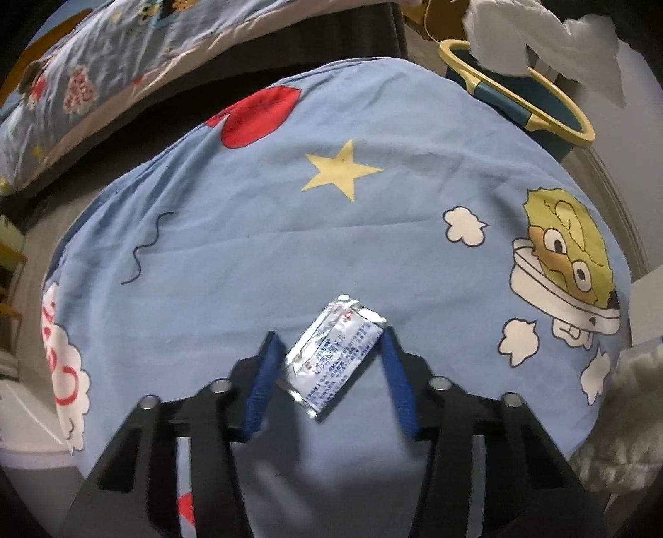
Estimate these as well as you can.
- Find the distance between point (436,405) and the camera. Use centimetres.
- approximately 7.0 cm
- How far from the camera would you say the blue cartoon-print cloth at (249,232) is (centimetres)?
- approximately 14.7 cm
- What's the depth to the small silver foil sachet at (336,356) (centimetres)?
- approximately 11.4 cm
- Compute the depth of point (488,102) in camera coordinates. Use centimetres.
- approximately 18.7 cm
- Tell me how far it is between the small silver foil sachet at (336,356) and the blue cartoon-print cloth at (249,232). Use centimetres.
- approximately 8.8 cm
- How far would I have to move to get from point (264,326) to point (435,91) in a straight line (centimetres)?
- approximately 26.8 cm
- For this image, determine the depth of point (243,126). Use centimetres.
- approximately 17.4 cm
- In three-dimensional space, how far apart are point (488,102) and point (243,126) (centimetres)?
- approximately 24.6 cm
